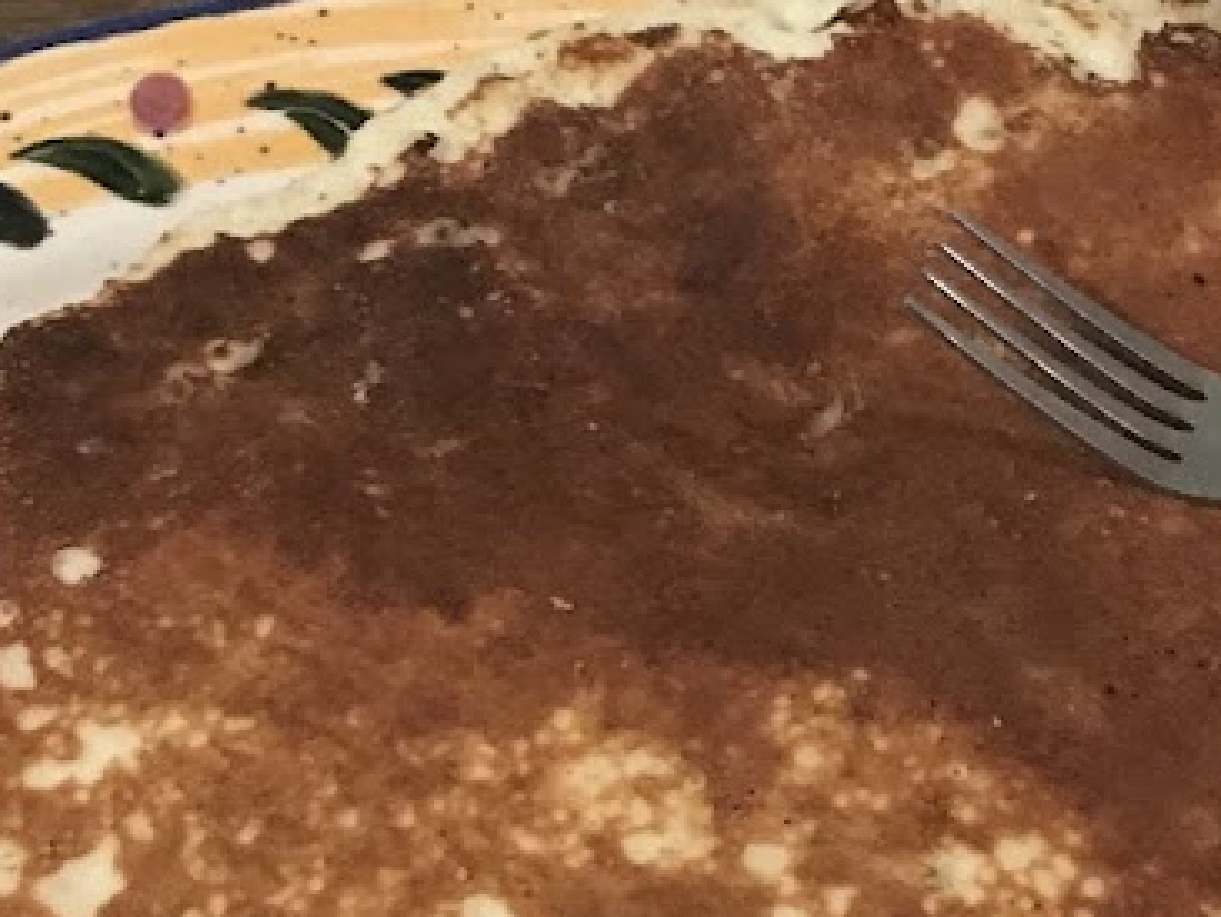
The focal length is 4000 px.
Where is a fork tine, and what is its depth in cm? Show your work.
Position in the image: (1042, 398)
Edge pixels: (902, 301), (1175, 485)
Span in pixels = √((1175 − 902)² + (485 − 301)²) = 329 px
True span ≈ 3.7 cm
Depth = focal length × true span / span in pixels = 4000 × 3.7 / 329 = 45.0 cm
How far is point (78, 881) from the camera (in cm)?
42.8
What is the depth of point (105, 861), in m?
0.429
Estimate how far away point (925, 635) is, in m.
0.441
